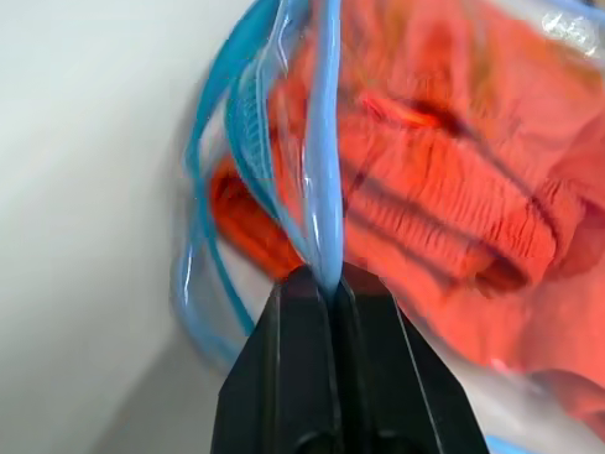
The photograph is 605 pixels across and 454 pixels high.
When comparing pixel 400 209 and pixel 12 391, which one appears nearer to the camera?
pixel 12 391

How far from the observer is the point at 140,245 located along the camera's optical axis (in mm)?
133

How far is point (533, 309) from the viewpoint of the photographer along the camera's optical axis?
16.0cm

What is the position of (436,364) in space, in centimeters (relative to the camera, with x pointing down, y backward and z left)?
(1.9, -6.7, -1.8)

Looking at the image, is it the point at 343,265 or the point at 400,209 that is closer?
the point at 343,265

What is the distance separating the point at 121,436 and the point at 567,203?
0.16 m

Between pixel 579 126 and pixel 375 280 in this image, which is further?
pixel 579 126

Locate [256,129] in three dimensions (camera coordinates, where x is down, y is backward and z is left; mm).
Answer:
(-23, -115, 11)

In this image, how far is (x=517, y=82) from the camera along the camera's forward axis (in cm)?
18.0

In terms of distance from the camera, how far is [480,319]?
155mm

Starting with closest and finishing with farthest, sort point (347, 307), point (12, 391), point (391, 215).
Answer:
1. point (347, 307)
2. point (12, 391)
3. point (391, 215)

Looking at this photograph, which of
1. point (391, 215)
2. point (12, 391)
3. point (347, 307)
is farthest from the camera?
point (391, 215)

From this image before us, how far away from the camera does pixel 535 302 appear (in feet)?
0.53

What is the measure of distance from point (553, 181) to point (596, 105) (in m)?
0.04

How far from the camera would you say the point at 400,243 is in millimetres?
144

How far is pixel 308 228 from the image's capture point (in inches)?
3.45

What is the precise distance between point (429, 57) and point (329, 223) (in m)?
0.11

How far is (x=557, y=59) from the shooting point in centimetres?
19.2

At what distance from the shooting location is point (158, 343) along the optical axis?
0.12 m

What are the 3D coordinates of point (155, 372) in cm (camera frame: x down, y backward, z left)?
(3.6, -11.7, 3.6)

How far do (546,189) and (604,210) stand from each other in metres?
0.02

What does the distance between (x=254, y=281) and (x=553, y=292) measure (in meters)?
0.10

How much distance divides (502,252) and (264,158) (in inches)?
3.52
